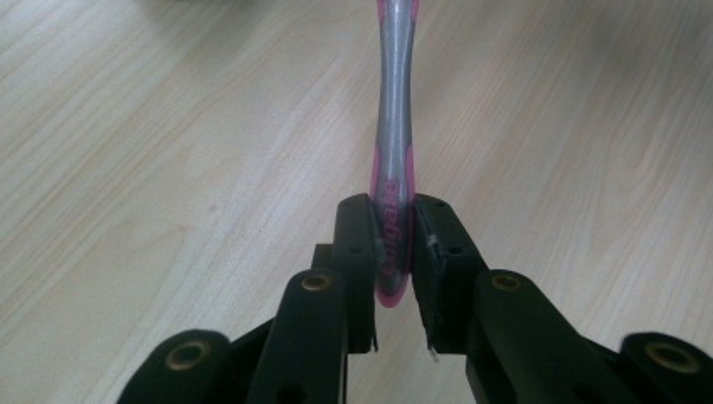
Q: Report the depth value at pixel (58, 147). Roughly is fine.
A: About 6in
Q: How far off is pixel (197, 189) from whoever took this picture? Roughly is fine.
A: About 6in
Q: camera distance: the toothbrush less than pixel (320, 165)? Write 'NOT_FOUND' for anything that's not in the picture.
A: Yes
